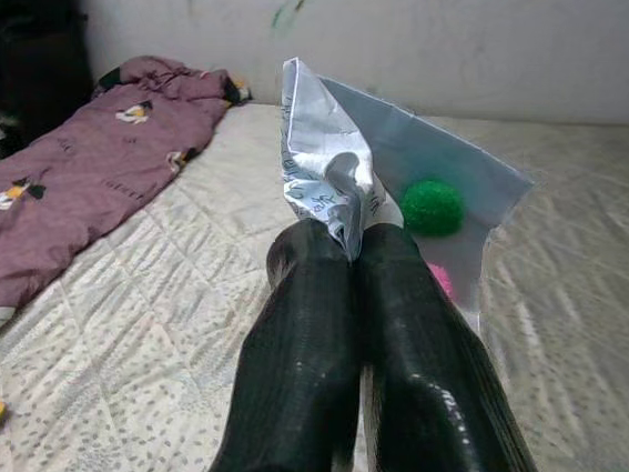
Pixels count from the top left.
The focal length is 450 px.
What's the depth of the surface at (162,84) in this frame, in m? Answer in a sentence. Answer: In this image, the depth of the surface at (162,84) is roughly 1.355 m.
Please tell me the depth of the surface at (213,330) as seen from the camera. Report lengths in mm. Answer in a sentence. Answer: Along the camera's viewing axis, the surface at (213,330) is 616 mm out.
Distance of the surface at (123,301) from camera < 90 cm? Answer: Yes.
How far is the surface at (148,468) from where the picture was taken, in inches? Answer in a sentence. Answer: The surface at (148,468) is at a depth of 18.1 in.
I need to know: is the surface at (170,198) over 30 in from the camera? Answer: Yes.
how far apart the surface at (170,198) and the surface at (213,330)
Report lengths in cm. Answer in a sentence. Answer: The direct distance between the surface at (170,198) and the surface at (213,330) works out to 39.9 cm.
